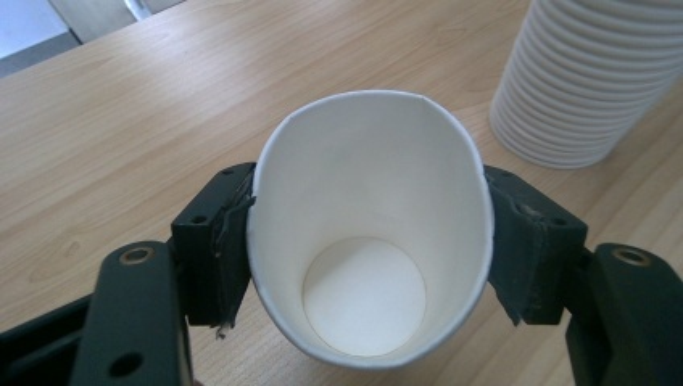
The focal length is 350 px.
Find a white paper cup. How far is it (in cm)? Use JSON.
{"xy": [371, 229], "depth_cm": 15.4}
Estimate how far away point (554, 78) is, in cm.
16.2
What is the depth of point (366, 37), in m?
0.28
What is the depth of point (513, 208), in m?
0.08
